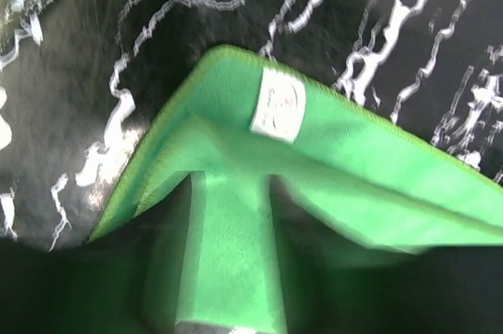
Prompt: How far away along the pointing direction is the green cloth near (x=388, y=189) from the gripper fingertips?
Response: Approx. 4.9 centimeters

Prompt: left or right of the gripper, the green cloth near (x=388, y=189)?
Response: Right

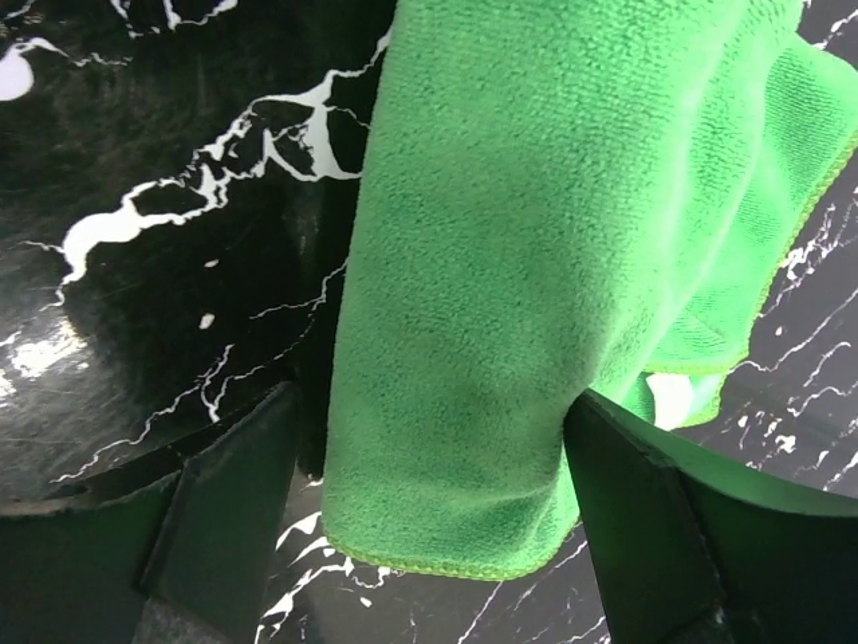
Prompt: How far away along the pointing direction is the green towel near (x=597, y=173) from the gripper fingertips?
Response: Approx. 1.0 centimeters

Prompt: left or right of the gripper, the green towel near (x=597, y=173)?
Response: Right

